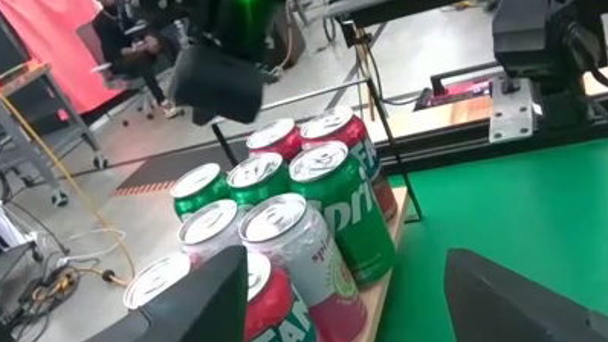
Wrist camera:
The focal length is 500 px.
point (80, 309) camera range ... 246 cm
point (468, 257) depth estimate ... 10 cm
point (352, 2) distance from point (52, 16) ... 492 cm
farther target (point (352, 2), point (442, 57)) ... point (442, 57)
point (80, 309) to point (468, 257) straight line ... 272 cm
